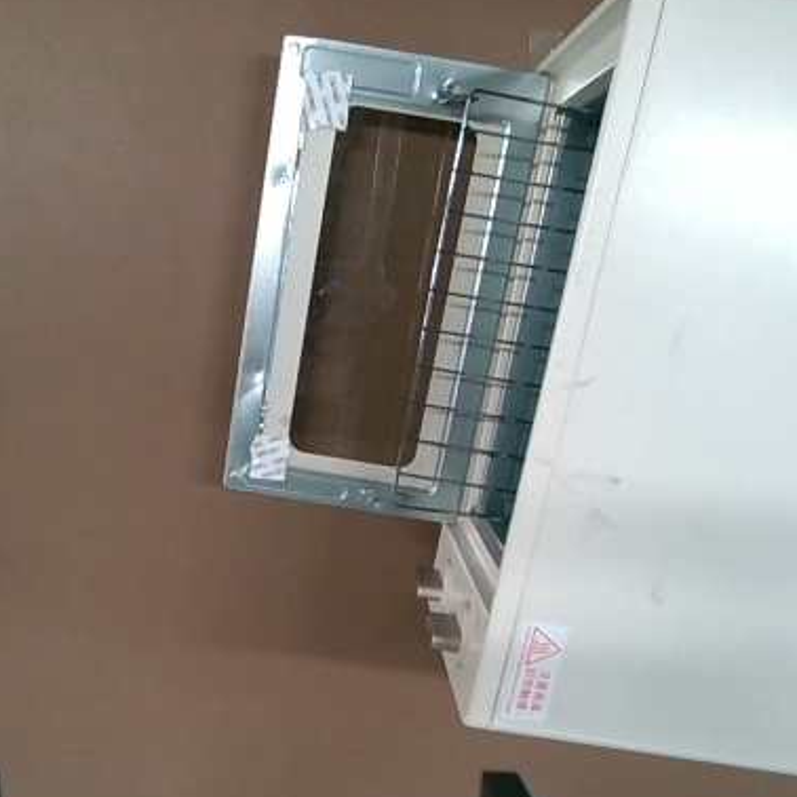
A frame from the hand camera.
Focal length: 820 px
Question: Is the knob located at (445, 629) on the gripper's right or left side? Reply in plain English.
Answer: Relative to the end effector, the knob located at (445, 629) falls on the right.

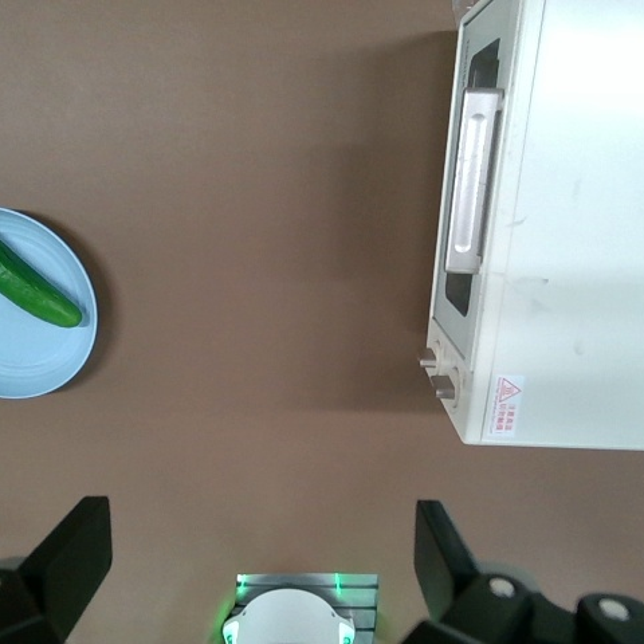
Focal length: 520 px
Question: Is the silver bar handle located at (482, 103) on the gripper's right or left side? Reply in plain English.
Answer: Relative to the end effector, the silver bar handle located at (482, 103) falls on the right.

